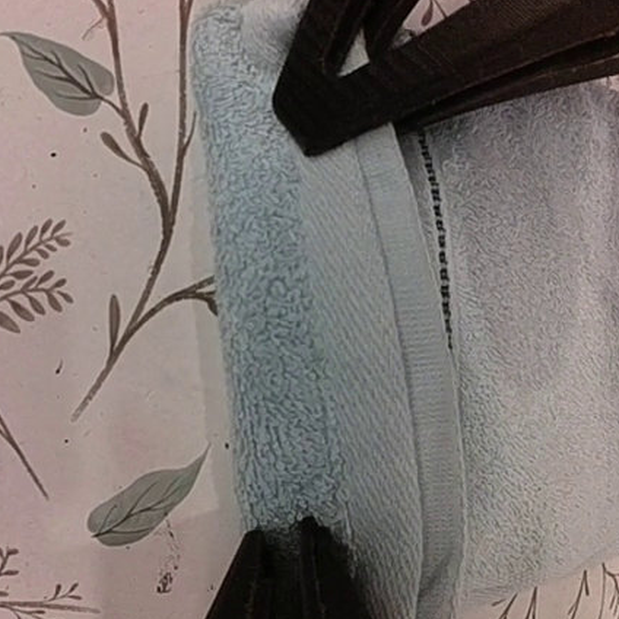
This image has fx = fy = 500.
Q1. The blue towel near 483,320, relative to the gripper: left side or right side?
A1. Right.

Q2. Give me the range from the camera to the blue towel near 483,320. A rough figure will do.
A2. 116 millimeters.

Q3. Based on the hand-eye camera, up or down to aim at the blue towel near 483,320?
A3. Up.

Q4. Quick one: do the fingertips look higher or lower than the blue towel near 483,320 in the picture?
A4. Lower.

